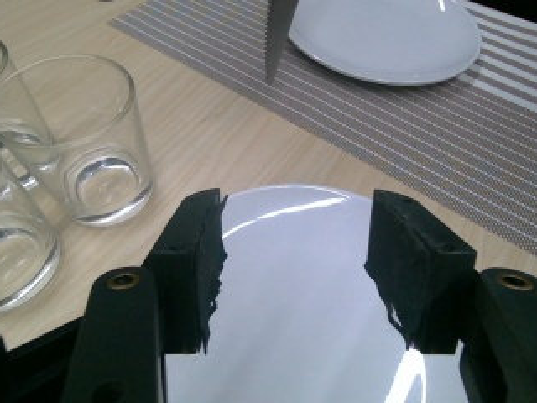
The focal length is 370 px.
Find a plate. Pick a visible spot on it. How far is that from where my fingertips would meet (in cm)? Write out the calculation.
Where the fingertips would meet: at (296, 225), depth ≈ 11.4 cm
Plate: at (401, 42), depth ≈ 36.6 cm
Forward = object depth − fingertip depth = 36.6 − 11.4 = 25.2 cm
Right of the fingertips ≈ 12.8 cm
Down from the fingertips ≈ -16.7 cm
Distance = √(forward² + right² + down²) = √(25.2² + 12.8² + (-16.7)²) = 32.8 cm
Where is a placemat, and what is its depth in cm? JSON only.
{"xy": [487, 138], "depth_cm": 30.7}
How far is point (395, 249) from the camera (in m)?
0.087
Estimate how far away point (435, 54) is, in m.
0.355
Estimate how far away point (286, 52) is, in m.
0.358
